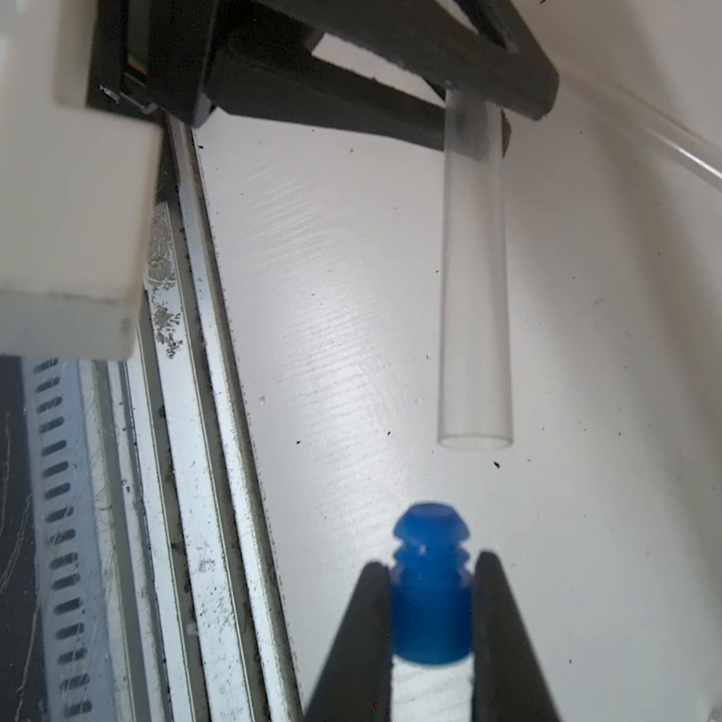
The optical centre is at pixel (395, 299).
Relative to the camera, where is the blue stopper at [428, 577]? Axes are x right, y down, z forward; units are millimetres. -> 2, 43, 86
